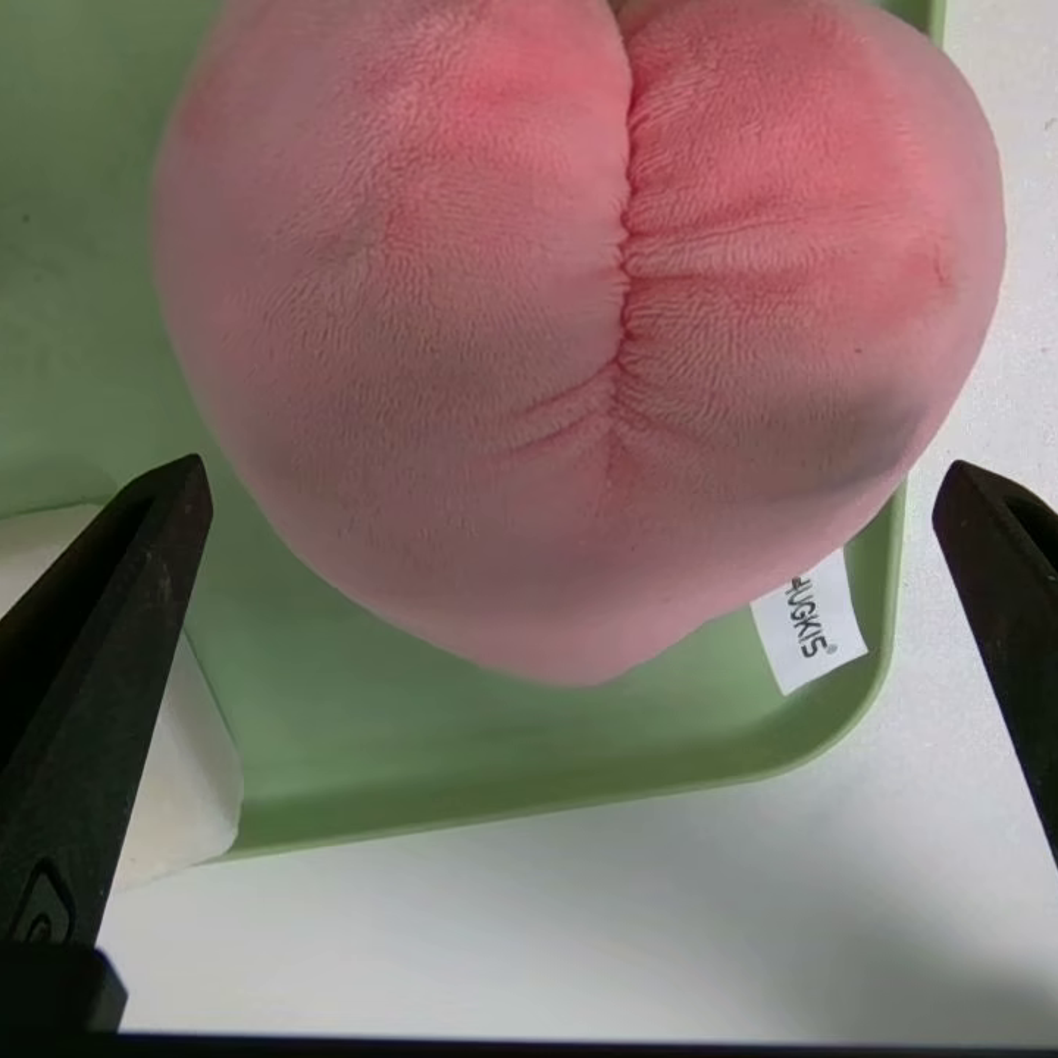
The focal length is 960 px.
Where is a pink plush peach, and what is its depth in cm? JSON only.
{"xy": [567, 325], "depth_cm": 11.4}
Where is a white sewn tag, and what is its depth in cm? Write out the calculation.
Position in the image: (810, 641)
Edges: (763, 643), (852, 606)
Size in pixels = √((852 - 763)² + (643 - 606)²) = 96 px
Physical size ≈ 2.3 cm
Depth = focal length · physical size / size in pixels = 960 · 2.3 / 96 = 23.0 cm
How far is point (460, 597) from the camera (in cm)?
14.0
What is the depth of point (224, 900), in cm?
25.4
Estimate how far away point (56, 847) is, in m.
0.08
